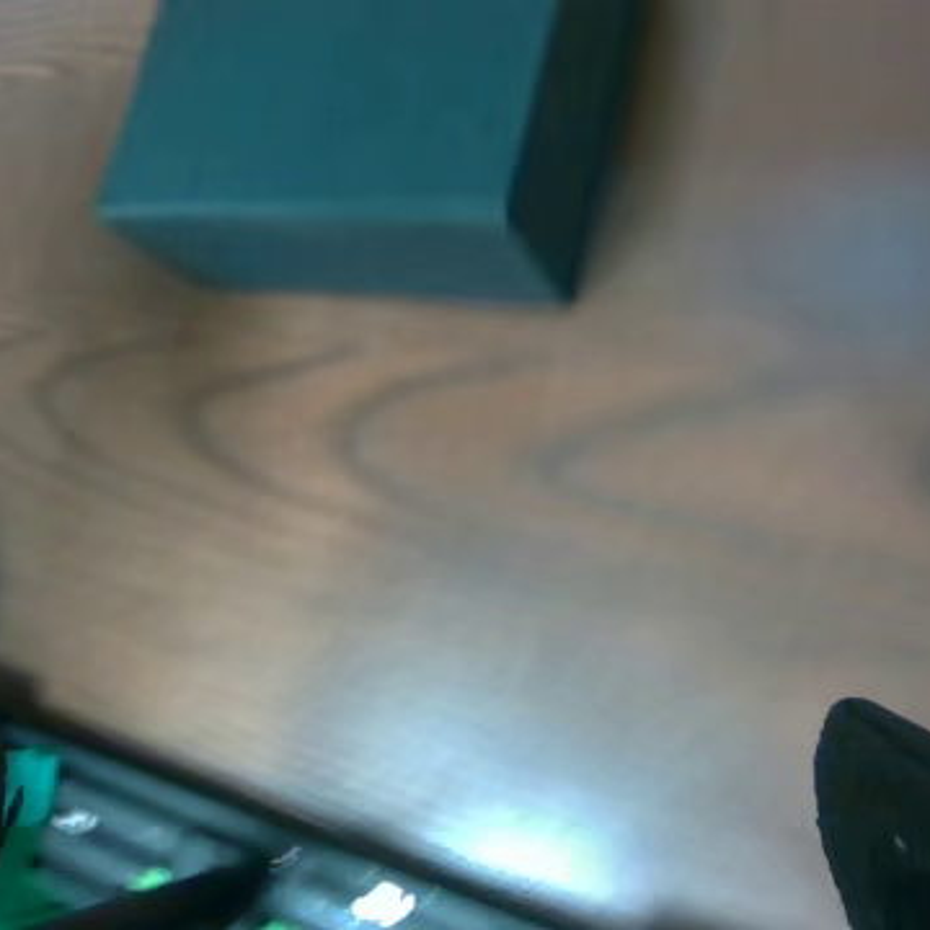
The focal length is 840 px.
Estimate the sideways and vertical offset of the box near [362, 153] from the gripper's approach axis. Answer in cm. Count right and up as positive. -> -1.5, 4.6
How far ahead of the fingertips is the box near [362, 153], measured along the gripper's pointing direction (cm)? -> 25.3
